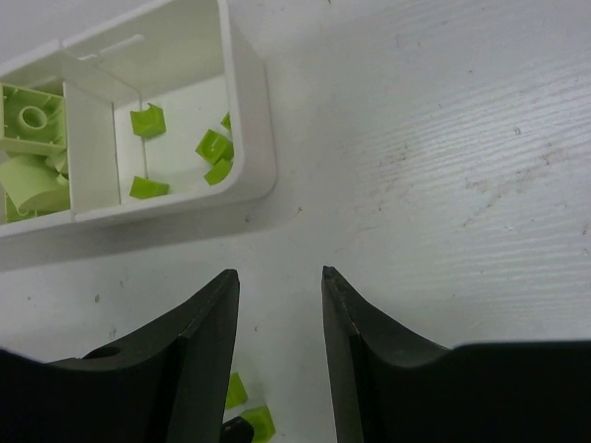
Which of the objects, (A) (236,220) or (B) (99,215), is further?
(A) (236,220)

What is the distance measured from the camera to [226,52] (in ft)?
0.546

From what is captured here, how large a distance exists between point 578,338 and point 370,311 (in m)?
0.126

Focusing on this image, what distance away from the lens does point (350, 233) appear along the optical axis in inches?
8.04

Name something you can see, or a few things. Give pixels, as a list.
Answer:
- loose bricks (252, 421)

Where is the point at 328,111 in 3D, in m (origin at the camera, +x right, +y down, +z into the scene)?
(0.018, -0.059, 0.211)

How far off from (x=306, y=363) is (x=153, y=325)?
135mm

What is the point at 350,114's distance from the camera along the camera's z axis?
0.207 metres

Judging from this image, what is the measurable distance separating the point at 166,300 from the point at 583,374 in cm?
24.1

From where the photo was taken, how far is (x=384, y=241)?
0.198 metres

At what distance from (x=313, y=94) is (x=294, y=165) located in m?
0.040

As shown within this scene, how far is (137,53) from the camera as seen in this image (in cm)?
21.2

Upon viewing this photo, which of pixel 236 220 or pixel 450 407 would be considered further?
pixel 236 220

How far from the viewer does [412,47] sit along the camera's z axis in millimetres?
197

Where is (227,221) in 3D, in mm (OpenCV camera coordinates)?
(-40, 0, 231)

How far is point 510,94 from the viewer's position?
0.180 m

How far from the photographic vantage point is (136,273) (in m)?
0.255

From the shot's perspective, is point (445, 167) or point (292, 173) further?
point (292, 173)
